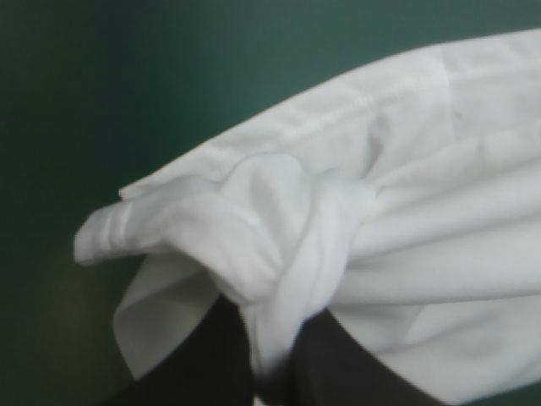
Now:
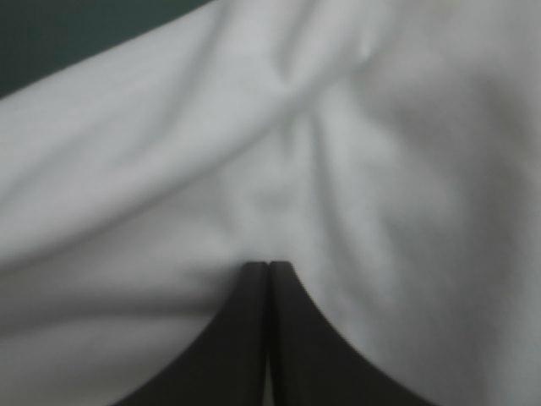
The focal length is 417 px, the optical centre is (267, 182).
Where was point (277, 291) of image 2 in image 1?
on the gripper
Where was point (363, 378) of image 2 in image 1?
on the gripper
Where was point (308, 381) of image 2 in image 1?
on the gripper
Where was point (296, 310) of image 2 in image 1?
on the gripper
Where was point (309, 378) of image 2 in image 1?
on the gripper
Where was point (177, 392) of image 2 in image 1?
on the gripper
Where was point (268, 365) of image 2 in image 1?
on the gripper
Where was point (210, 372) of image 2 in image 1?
on the gripper
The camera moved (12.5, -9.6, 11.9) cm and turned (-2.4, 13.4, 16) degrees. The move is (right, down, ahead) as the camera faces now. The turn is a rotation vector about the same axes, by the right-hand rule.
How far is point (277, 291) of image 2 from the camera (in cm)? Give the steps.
In image 1: it moves with the camera, so can't triangulate
Depth by eye ≈ 9.7 cm
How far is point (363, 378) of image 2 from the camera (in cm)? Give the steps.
In image 1: it moves with the camera, so can't triangulate
Depth by eye ≈ 6.5 cm
